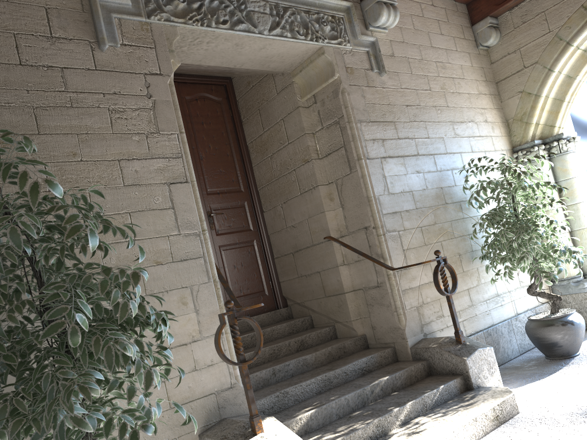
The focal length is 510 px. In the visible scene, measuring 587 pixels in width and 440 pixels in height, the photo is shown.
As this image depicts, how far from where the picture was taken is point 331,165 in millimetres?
3745

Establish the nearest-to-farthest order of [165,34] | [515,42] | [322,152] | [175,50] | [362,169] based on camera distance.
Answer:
1. [165,34]
2. [175,50]
3. [362,169]
4. [322,152]
5. [515,42]

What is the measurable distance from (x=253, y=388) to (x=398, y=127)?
7.08 ft

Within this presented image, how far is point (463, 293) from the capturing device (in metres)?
3.86

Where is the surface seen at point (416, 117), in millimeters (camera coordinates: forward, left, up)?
(3967, -961, 984)

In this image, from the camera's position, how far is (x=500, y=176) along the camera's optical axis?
4512 mm

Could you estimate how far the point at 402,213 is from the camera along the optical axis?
364 centimetres

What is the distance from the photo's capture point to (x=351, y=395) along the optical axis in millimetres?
2881

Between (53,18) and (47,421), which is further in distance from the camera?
(53,18)

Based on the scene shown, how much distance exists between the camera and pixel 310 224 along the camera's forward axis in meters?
3.89

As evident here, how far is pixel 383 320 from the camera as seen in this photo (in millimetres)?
3544

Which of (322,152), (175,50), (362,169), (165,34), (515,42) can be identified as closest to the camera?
(165,34)

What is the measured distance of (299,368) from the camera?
331 cm

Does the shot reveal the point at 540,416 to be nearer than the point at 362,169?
Yes

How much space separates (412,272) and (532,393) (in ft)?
3.47

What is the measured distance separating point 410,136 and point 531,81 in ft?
5.02

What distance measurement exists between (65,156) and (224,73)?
6.70ft

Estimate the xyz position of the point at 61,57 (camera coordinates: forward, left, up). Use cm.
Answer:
(243, 111, 89)

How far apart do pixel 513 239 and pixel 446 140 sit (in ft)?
3.44

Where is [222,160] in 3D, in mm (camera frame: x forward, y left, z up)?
(4269, 595, 703)

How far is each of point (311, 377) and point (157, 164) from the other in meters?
1.54

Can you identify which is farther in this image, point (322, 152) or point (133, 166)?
point (322, 152)

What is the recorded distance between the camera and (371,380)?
10.1 ft
